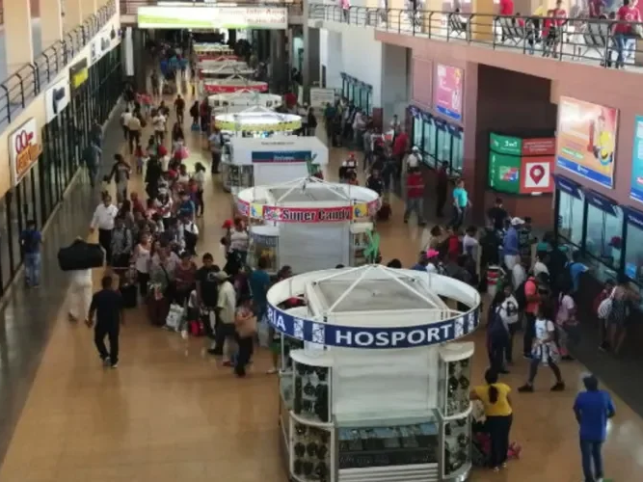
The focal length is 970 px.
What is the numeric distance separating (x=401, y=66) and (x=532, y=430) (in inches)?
924

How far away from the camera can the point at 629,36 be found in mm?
13718

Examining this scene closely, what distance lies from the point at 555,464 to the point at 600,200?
6.26m

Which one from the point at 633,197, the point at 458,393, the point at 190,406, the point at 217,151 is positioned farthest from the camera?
the point at 217,151

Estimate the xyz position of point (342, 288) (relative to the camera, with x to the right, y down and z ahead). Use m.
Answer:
(0.25, 0.56, 11.26)

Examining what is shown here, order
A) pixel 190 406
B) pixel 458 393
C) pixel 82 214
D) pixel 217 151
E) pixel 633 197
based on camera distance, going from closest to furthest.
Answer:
pixel 458 393 < pixel 190 406 < pixel 633 197 < pixel 82 214 < pixel 217 151

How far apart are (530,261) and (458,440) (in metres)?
7.14

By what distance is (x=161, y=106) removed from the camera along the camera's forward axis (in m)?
34.5

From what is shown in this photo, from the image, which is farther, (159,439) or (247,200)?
(247,200)

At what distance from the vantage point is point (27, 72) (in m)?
20.4

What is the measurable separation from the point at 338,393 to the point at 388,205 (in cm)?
1350

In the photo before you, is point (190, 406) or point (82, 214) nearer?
point (190, 406)

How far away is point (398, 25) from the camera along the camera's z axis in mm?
29992

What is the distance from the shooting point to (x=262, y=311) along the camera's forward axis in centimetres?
1436

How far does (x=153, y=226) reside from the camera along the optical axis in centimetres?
1751

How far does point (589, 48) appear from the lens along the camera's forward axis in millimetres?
16854

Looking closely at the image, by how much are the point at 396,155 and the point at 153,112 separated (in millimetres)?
11346

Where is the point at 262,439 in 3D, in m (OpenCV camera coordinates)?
(-0.67, 2.27, 11.11)

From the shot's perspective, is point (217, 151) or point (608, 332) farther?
point (217, 151)

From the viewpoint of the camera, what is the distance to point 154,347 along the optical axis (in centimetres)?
1429

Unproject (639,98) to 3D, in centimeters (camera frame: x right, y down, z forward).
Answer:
(462, -207, 1398)

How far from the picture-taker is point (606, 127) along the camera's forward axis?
15348mm

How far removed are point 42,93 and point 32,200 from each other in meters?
2.20
